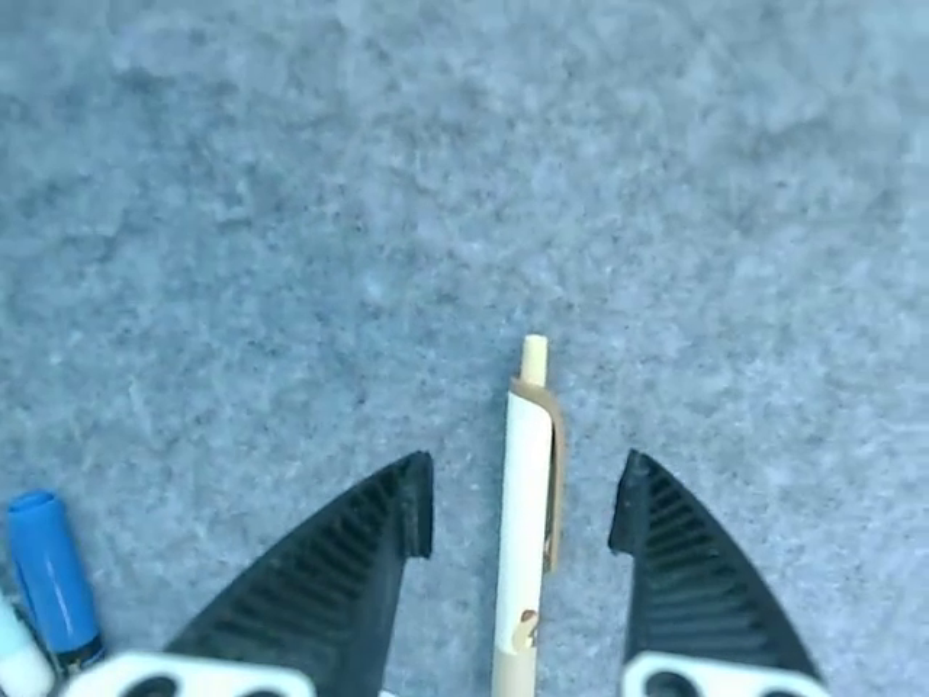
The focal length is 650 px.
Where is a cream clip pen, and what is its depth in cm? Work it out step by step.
Pixel: (526, 559)
Edges: (500, 514), (558, 517)
Apparent span = √((558 - 500)² + (517 - 514)²) = 58 px
Actual span ≈ 1.4 cm
Depth = focal length · actual span / apparent span = 650 · 1.4 / 58 = 15.7 cm
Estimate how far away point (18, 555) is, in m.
0.16
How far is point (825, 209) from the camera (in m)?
0.15
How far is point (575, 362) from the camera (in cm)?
15.4
